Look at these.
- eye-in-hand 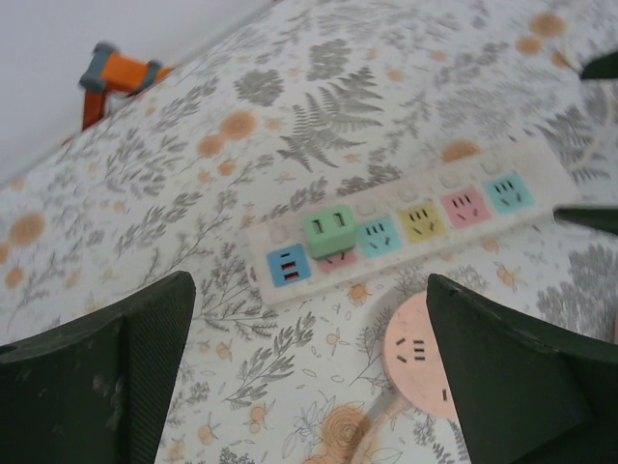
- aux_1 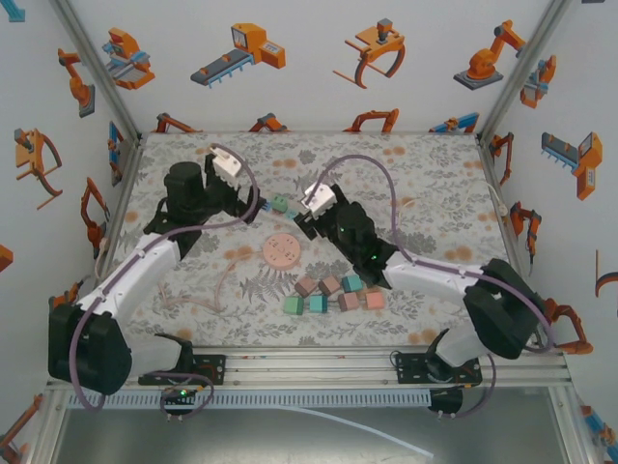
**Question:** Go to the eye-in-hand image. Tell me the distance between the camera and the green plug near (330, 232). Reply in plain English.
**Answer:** Depth: 29.8cm.

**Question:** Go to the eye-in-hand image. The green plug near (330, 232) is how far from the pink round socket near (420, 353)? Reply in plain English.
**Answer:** My estimate is 12.1cm.

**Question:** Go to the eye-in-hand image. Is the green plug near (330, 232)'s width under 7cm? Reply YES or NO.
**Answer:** YES

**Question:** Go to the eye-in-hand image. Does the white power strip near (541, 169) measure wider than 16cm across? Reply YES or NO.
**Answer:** NO

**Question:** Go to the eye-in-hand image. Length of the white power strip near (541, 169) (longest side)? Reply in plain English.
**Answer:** I'd put the white power strip near (541, 169) at 29.8cm.

